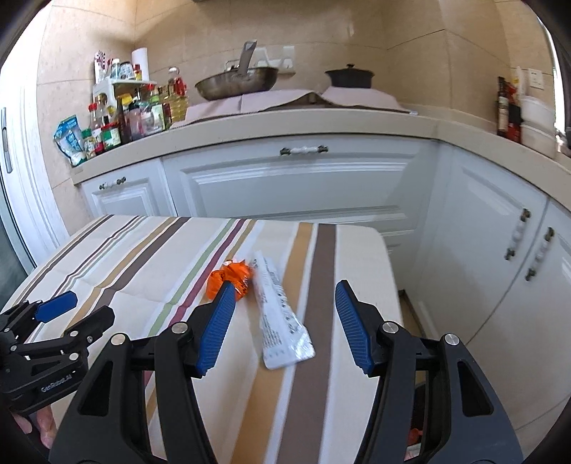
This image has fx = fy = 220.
Compute the norm of the vector from the surface at <261, 240> to the white wrapper @ <280, 311>.
1. 6 inches
2. 9 inches
1. 6 inches
In three-dimensional space, how far apart are the surface at <236, 166> and the surface at <146, 261>?
1. 36 inches
2. 13 inches
3. 59 inches
4. 22 inches
2. 13 inches
what is distance of the surface at <279, 80> to the camera
1. 11 inches
2. 34 inches
3. 20 inches
2. 34 inches
Taking depth into account, what's the distance between the surface at <273, 70> and the surface at <436, 171>?
1. 5 inches
2. 25 inches
3. 11 inches
4. 2 inches
2. 25 inches
Let me know the depth of the white wrapper @ <280, 311>.
1. 7 inches
2. 15 inches
1. 7 inches
